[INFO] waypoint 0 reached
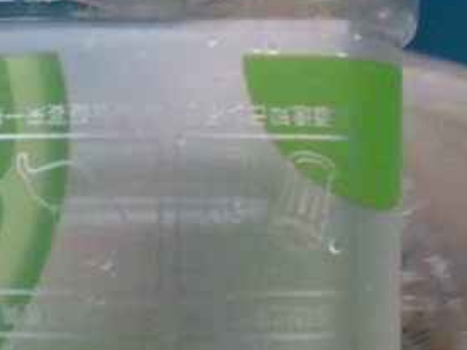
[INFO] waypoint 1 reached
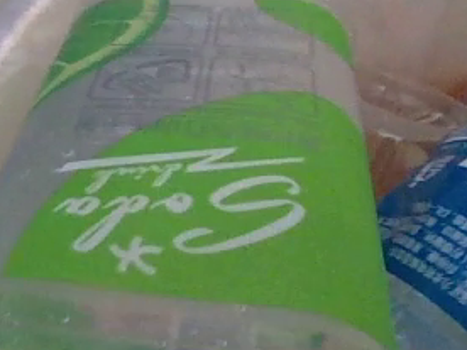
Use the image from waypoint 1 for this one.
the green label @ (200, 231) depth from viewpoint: 8 centimetres
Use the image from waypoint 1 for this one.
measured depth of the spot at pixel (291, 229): 8 centimetres
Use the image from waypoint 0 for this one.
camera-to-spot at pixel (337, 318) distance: 6 centimetres
